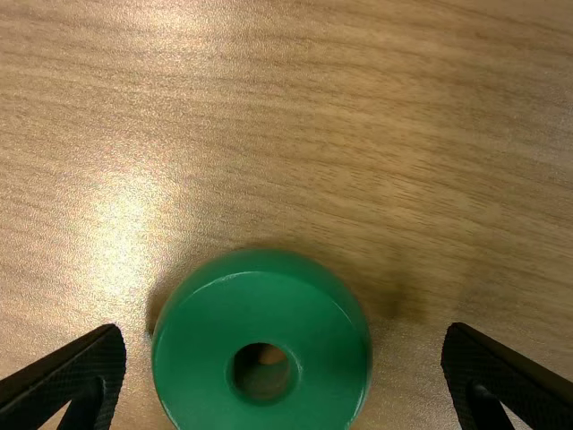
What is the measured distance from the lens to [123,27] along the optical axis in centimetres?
9.3

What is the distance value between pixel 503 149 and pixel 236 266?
0.08 m

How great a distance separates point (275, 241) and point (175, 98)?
0.159ft

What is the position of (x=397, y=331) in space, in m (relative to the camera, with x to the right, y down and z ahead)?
(0.035, 0.034, 0.103)

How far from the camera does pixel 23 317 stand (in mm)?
106

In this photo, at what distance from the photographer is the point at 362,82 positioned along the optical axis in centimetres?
9.3

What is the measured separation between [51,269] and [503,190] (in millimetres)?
133

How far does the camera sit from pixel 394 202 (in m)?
0.10

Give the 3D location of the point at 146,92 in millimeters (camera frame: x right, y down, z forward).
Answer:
(-37, -34, 95)

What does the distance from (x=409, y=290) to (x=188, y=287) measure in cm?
6.2

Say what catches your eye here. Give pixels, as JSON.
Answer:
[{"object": "dark green ring", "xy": [260, 344]}]

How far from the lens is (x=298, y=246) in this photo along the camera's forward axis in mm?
100

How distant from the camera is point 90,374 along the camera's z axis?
81mm

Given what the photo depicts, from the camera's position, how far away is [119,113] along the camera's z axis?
96 millimetres

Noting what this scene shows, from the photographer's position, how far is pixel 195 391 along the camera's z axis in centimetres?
8.6
